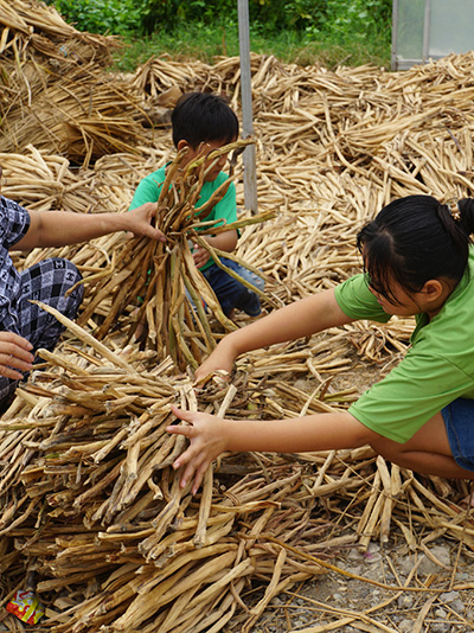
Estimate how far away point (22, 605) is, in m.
1.912
